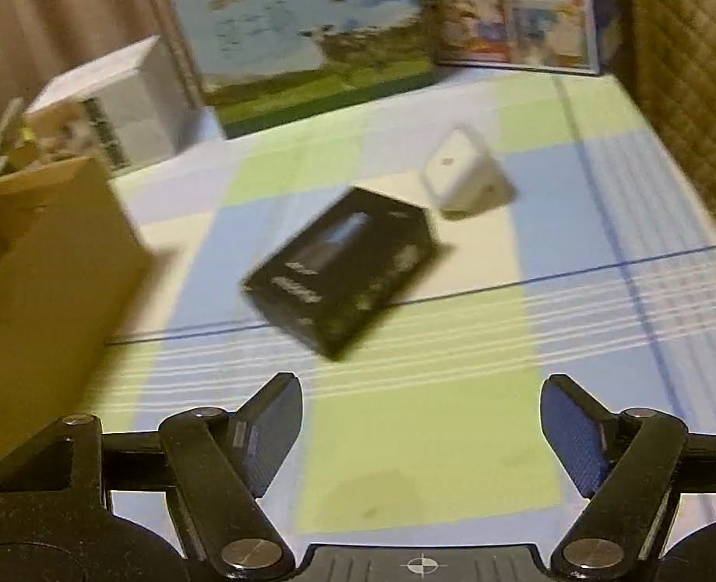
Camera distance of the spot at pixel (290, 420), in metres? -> roughly 0.128 metres
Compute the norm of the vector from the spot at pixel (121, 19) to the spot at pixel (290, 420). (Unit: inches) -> roughly 69.8 inches
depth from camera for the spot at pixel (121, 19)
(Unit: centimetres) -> roughly 152.2 centimetres
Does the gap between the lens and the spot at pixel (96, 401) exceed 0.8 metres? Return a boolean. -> false
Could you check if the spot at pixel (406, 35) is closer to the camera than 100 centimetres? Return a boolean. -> true
